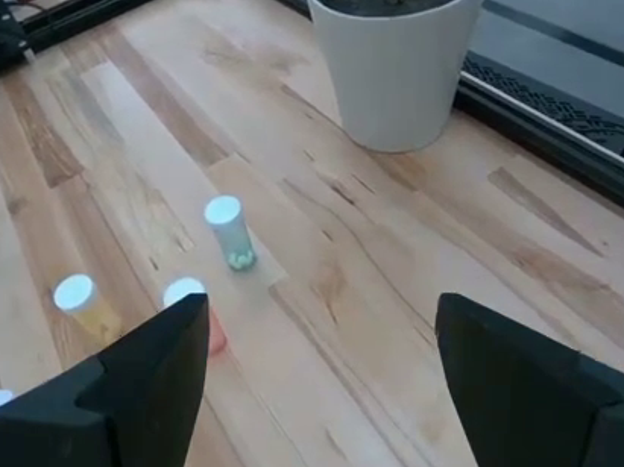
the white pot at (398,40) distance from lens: 341 mm
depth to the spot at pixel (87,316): 321 mm
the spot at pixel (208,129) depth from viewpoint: 504 mm
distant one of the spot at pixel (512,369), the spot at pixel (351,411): the spot at pixel (351,411)
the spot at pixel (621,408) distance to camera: 63 mm
